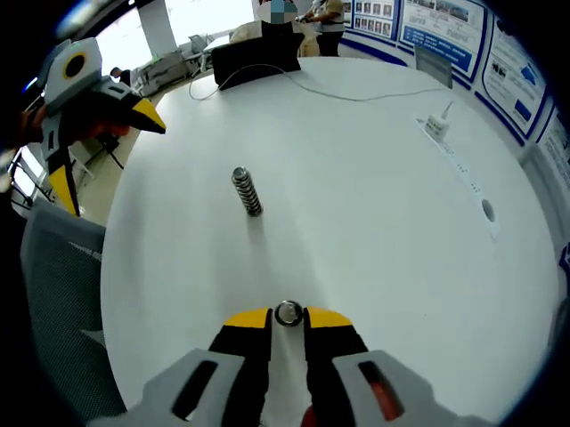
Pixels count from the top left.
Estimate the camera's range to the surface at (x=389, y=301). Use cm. 14 cm
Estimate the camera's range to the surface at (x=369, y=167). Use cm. 21 cm
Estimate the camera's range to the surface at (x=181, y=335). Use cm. 13 cm
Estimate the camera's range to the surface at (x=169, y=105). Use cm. 36 cm
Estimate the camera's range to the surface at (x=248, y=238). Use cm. 17 cm
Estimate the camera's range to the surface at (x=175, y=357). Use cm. 12 cm
